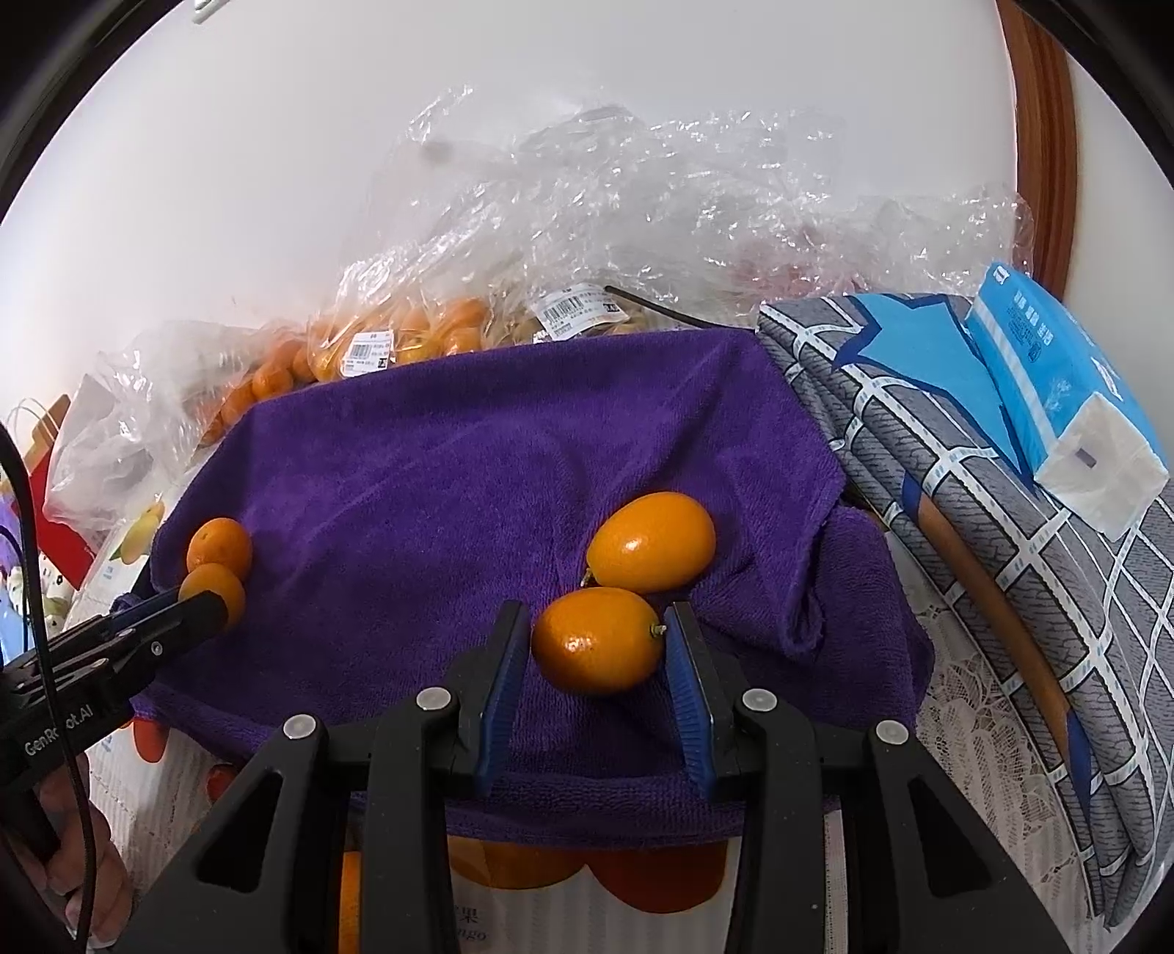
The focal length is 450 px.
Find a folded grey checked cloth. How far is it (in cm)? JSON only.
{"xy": [954, 470], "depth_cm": 11.5}
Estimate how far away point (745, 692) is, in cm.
8.0
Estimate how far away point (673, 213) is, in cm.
28.1
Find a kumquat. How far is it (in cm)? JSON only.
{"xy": [596, 641], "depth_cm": 10.7}
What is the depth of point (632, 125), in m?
0.260
